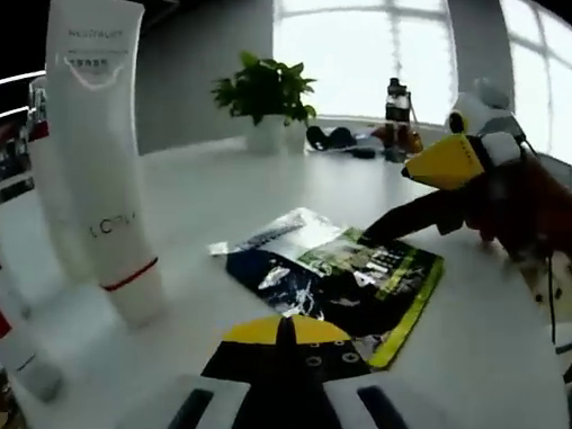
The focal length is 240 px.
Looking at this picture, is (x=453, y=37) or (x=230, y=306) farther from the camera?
(x=453, y=37)

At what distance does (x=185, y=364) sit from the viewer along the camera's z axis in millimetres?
95

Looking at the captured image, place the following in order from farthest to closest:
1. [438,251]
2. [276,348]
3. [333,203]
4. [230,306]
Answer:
[333,203] > [438,251] > [230,306] > [276,348]

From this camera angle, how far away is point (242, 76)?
71.3 cm

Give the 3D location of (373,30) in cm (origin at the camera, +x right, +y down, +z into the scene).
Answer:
(80.8, -166.0, 158.9)

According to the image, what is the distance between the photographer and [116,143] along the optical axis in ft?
0.293

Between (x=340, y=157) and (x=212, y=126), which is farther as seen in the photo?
(x=212, y=126)

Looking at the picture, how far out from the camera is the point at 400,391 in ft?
0.156

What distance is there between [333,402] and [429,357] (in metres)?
0.083

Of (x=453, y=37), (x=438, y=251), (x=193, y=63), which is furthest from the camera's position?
(x=193, y=63)

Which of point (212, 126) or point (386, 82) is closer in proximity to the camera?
point (386, 82)

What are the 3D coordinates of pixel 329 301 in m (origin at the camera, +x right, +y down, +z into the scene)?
(0.027, 0.053, 0.138)

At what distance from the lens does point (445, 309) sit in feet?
0.406

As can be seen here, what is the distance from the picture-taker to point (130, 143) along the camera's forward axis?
9.9cm

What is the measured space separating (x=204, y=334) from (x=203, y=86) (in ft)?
9.323

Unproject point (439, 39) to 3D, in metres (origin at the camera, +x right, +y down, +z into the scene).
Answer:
(1.393, -1.544, 1.364)

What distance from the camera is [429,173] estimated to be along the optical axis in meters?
0.131

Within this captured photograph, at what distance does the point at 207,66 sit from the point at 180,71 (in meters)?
0.442

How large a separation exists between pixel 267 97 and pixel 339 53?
163.2cm

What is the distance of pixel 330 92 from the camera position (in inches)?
78.20

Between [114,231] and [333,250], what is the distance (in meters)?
0.155

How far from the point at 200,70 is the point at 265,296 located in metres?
2.898

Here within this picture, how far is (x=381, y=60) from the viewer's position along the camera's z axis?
5.521 feet
